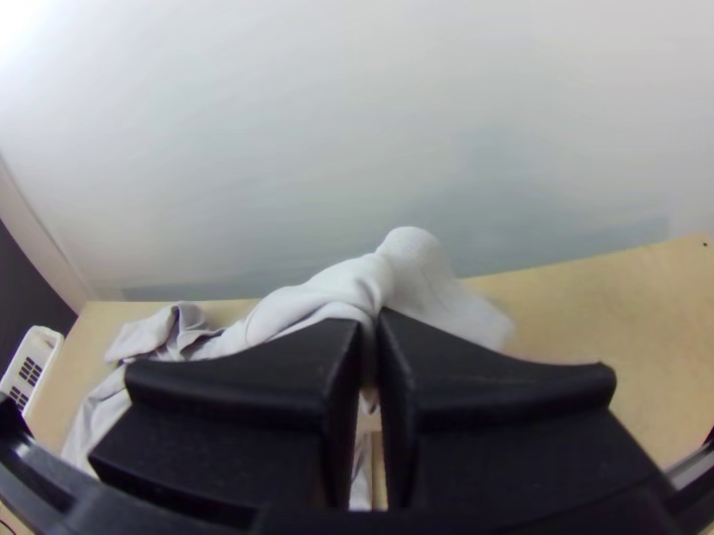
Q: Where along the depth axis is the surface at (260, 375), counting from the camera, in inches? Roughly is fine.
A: About 2 inches from the camera.
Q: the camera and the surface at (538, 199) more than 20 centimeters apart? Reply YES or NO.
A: YES
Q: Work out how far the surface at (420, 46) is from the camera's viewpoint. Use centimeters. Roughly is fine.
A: Roughly 30 centimeters.
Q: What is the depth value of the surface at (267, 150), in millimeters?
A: 435 millimeters from the camera.
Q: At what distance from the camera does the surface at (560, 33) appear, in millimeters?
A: About 252 millimeters.
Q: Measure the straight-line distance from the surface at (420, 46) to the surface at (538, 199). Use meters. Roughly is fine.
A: 0.26 meters
